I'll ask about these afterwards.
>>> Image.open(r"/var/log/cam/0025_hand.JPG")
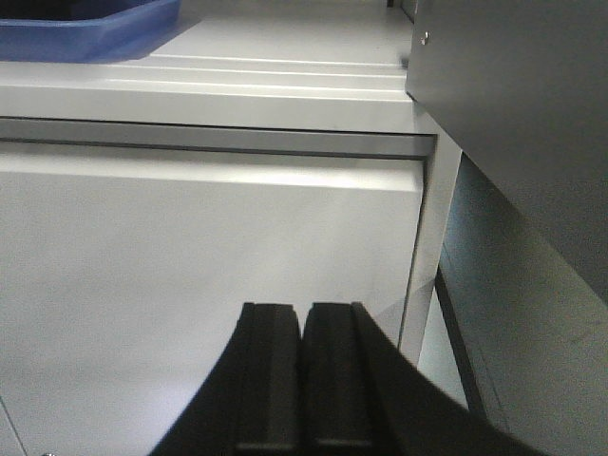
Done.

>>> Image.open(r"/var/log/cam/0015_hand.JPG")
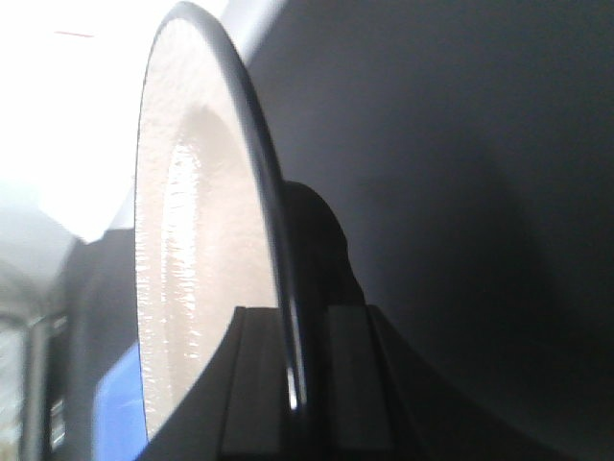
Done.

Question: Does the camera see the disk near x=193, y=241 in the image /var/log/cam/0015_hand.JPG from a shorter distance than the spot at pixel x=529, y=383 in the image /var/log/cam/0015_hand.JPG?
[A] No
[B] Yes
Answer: [A] No

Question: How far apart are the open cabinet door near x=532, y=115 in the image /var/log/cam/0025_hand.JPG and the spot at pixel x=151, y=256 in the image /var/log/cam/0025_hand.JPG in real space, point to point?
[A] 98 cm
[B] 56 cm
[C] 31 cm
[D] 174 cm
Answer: [C] 31 cm

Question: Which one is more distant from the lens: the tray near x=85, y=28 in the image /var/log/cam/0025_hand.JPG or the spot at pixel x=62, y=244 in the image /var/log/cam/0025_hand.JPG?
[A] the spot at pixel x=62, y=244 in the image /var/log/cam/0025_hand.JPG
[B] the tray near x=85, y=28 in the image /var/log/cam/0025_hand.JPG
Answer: [A] the spot at pixel x=62, y=244 in the image /var/log/cam/0025_hand.JPG

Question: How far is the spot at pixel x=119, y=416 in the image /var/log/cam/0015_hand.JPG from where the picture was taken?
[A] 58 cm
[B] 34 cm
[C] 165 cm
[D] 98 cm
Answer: [A] 58 cm

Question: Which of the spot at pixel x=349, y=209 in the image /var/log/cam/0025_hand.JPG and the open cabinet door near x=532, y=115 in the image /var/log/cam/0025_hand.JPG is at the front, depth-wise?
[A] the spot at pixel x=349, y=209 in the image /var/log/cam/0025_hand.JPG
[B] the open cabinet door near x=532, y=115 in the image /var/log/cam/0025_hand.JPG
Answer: [B] the open cabinet door near x=532, y=115 in the image /var/log/cam/0025_hand.JPG

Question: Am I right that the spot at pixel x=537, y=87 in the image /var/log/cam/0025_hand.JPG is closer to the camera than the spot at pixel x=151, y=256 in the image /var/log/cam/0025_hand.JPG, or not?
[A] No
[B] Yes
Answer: [B] Yes

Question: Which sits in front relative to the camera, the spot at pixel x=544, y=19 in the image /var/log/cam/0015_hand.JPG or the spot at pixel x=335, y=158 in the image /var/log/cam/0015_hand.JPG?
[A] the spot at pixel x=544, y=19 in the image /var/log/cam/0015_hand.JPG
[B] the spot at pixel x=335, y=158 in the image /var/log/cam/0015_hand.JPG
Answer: [A] the spot at pixel x=544, y=19 in the image /var/log/cam/0015_hand.JPG

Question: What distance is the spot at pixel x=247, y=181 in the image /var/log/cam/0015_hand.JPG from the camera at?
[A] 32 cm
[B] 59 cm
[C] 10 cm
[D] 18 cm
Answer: [D] 18 cm

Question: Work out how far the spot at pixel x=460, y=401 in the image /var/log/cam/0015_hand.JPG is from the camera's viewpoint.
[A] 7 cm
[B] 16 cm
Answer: [A] 7 cm

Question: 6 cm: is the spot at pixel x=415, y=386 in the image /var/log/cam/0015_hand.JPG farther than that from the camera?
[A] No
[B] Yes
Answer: [B] Yes

